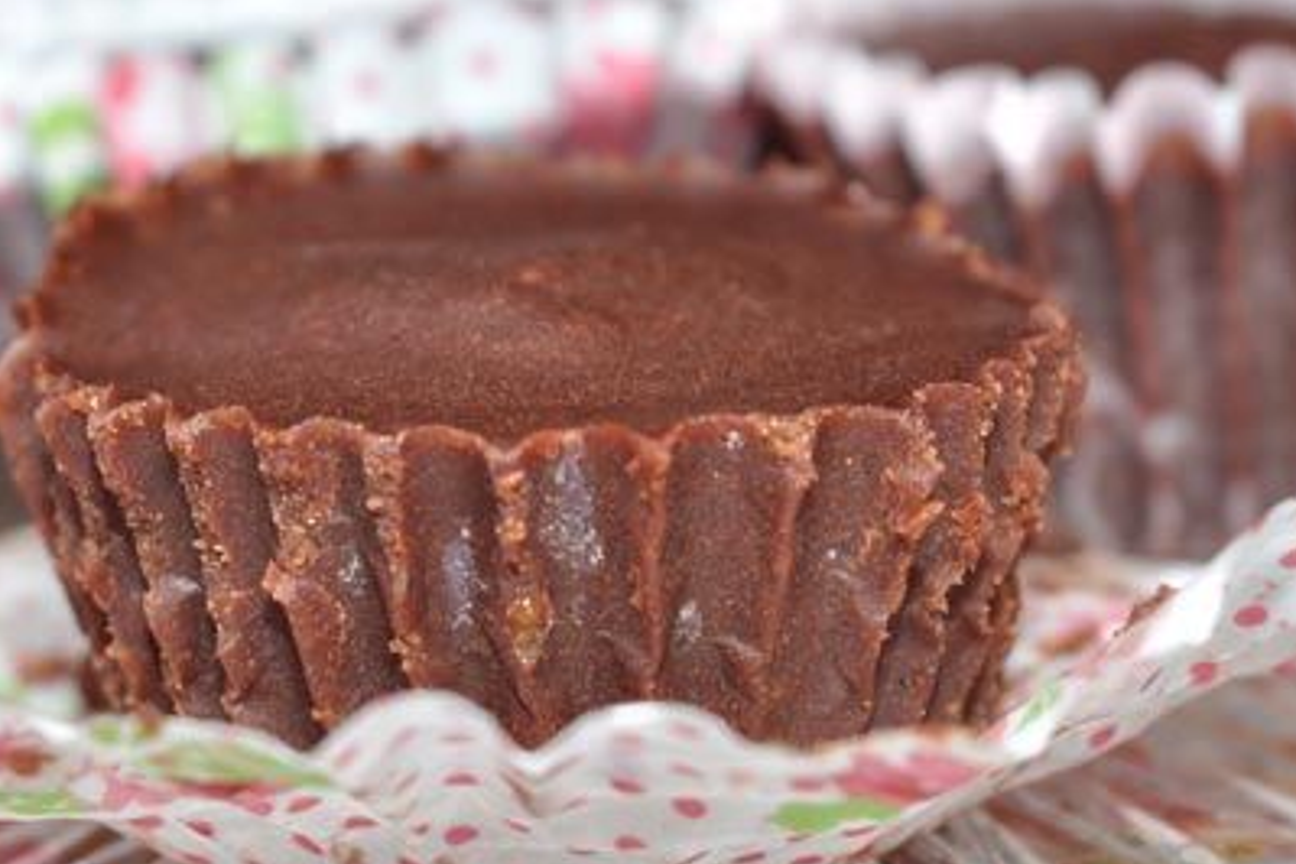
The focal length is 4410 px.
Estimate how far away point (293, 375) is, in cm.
18.8
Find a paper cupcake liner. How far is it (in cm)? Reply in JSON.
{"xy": [596, 771], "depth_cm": 17.2}
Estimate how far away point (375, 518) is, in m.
0.182
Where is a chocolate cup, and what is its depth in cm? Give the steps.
Position in the image: (547, 540)
Endpoints: (40, 531), (1024, 540)
Size in the image = sqrt((1024 - 40)^2 + (540 - 531)^2) = 984 px
True size ≈ 4.1 cm
Depth = focal length * true size / size in the image = 4410 * 4.1 / 984 = 18.4 cm
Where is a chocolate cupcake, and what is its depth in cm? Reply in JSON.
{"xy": [531, 443], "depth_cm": 17.9}
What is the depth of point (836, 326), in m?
0.192
